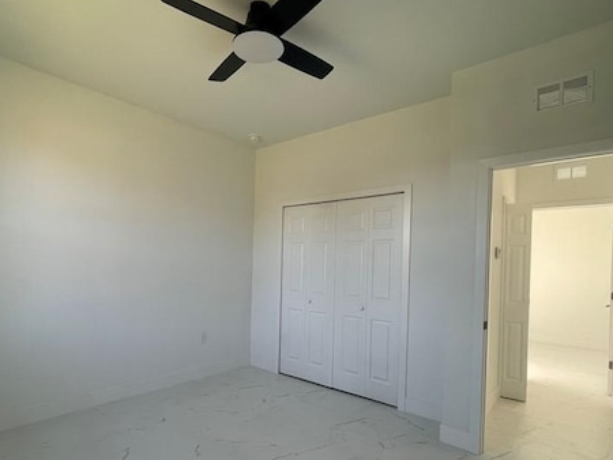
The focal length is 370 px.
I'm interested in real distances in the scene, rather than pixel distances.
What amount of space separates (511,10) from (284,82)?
1.56 m

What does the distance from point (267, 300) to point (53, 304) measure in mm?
2411

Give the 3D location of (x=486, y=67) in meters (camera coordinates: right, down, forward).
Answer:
(1.28, -1.15, 2.96)

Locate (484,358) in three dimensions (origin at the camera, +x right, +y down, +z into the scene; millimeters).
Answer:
(1286, 963, 2780)

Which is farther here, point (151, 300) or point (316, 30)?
point (151, 300)

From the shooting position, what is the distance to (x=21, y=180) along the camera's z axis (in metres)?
2.74

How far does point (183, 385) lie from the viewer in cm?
370

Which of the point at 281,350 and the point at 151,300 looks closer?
the point at 151,300

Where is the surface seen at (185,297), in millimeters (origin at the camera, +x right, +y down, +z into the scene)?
(-1357, 764, 3921)

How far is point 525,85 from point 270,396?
3326mm

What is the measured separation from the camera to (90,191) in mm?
3179

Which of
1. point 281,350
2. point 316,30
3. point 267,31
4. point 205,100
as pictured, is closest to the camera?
point 267,31

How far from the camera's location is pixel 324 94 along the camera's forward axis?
11.2 ft

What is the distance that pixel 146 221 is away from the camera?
3613 millimetres

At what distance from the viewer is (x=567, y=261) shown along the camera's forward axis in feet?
23.1

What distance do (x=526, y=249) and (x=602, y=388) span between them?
1.95 metres

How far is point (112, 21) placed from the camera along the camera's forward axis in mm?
2324

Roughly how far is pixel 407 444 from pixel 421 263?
154 cm

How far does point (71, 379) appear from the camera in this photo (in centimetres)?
292

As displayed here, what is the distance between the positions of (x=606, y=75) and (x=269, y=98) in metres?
2.35

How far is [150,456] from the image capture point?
2282 mm

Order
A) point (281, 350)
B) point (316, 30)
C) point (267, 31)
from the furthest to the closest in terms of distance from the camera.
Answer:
point (281, 350), point (316, 30), point (267, 31)

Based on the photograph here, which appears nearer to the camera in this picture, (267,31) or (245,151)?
(267,31)
